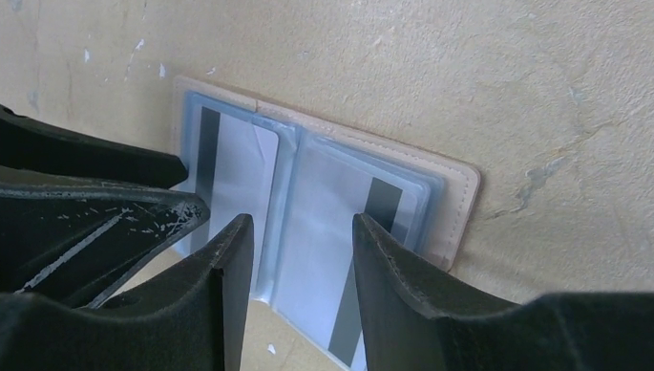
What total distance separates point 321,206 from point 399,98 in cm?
5.5

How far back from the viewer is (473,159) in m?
0.151

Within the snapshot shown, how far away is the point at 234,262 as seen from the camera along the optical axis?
0.104 metres

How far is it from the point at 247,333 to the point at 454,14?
0.638ft

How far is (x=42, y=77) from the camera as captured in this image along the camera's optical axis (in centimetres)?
28.2

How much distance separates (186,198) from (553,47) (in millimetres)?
142

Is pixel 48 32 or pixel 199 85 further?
pixel 48 32

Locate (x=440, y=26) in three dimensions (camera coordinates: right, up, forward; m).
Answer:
(0.039, 0.055, 0.145)

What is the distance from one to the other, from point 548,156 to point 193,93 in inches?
6.45

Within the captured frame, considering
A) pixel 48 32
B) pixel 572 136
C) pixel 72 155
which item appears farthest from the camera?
pixel 48 32

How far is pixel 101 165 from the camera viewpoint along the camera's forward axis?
0.191m

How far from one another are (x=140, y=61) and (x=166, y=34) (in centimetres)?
2.7

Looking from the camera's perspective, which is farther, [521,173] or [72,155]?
[72,155]

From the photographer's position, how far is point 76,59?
0.840ft

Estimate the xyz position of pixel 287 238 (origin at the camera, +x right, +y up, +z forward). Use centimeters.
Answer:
(-1.8, -2.4, 19.1)

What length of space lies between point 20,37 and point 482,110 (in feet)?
1.044

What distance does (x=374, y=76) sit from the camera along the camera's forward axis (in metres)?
0.161

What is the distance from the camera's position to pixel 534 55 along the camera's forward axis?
13.3 cm

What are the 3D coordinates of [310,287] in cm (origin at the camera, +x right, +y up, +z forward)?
(-0.7, -4.6, 18.7)

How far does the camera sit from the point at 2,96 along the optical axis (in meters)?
0.319

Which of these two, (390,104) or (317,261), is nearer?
(390,104)

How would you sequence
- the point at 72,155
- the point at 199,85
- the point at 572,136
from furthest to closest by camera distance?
1. the point at 199,85
2. the point at 72,155
3. the point at 572,136

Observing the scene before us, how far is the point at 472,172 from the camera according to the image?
0.152 metres
